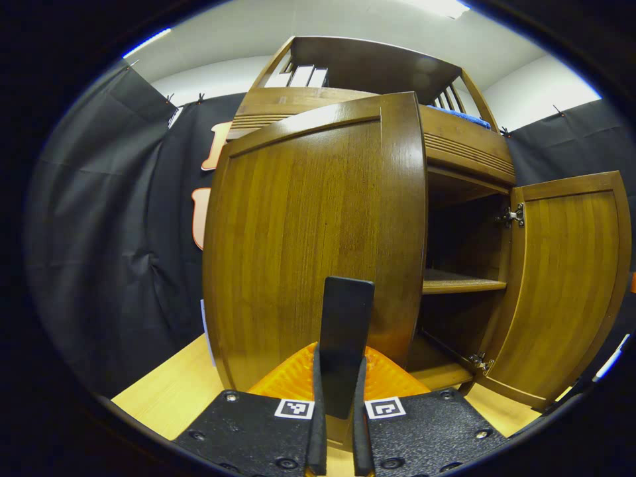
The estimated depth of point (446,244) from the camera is fifty-five centimetres.
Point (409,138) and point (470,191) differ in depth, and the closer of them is point (409,138).
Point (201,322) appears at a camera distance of eighty-six centimetres.
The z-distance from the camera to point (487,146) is twenty-nine centimetres.
